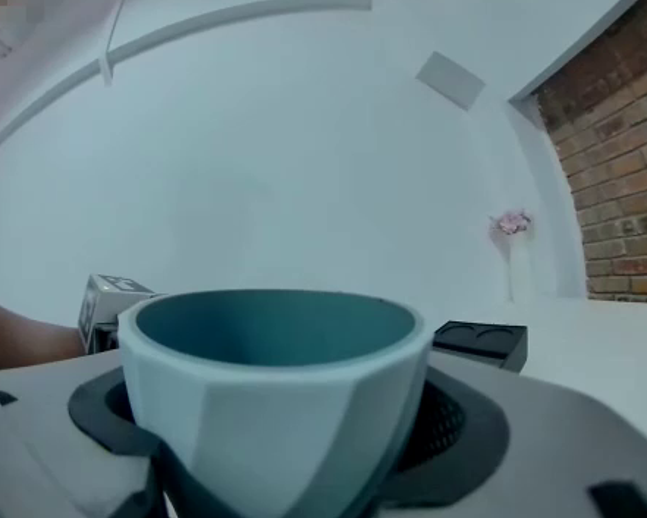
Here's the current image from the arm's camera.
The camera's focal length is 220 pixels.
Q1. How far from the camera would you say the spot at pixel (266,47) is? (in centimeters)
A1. 54.8 centimeters.

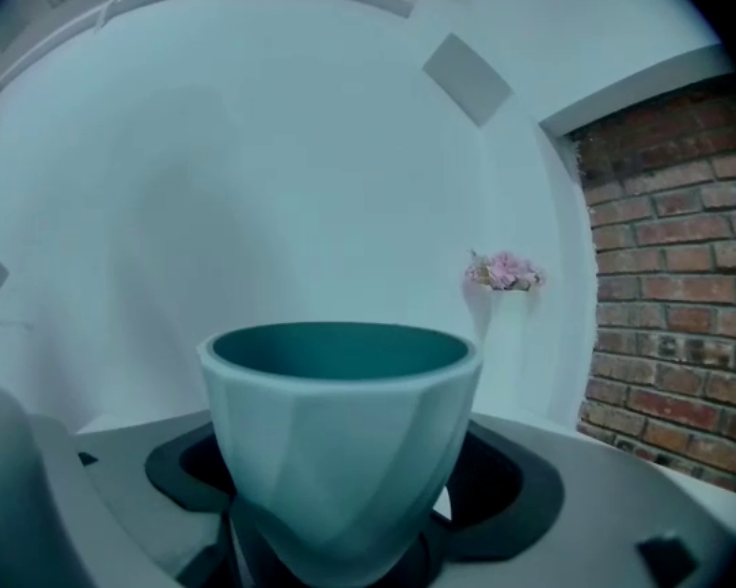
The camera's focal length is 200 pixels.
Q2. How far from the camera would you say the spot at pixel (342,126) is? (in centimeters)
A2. 30.7 centimeters.

